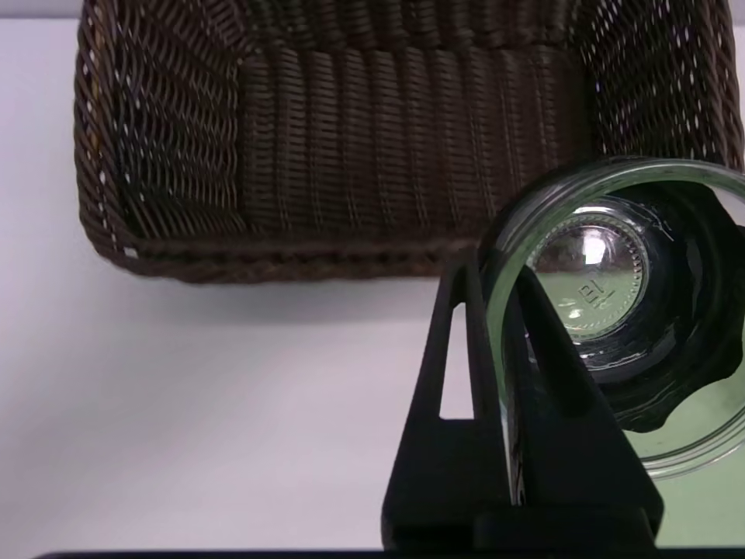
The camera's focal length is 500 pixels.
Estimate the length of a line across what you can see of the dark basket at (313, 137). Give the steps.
Physical size ≈ 30.0 cm
Opposite edges: (75, 141), (743, 141)
Size in the image = 743 - 75 = 668 px
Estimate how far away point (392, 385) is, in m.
0.308
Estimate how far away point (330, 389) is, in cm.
30.5
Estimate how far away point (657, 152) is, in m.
0.270
